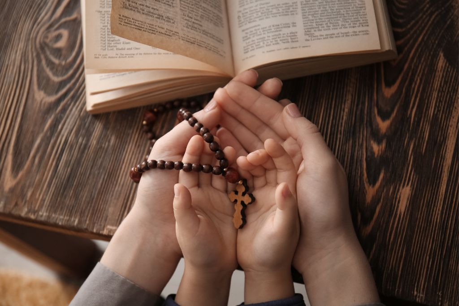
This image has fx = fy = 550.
Prompt: Not the length, the width: how wide is the wooden cross pendant at (240,203)? Roughly is fine. Don't use digits.
Response: twenty-one millimetres

Prompt: Please estimate the real-world length of the wooden cross pendant at (240,203), taking its longest visible dimension. Roughly is fine. Don't use digits.
Response: forty-two millimetres

Prompt: Please report the distance between the lens and the wooden cross pendant at (240,203). Roughly is fine. Don't use digits.
Response: four hundred fifty-seven millimetres

Prompt: Next, the distance between the wooden cross pendant at (240,203) and the beaded chain at (206,168). Roughly is fine. Don't use digits.
Response: forty-one millimetres

